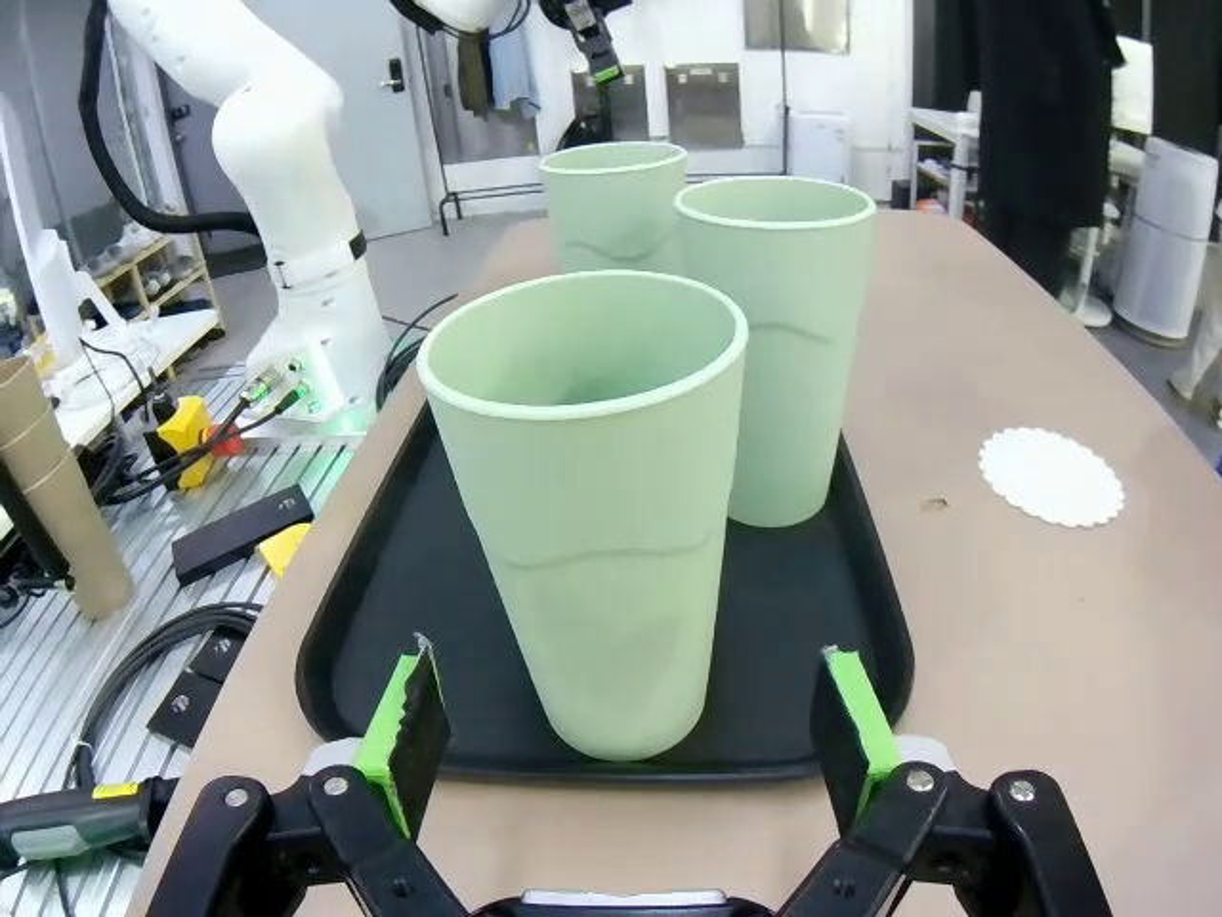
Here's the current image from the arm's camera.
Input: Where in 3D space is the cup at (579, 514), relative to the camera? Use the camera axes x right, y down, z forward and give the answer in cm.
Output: [-0.9, 0.8, 16.4]
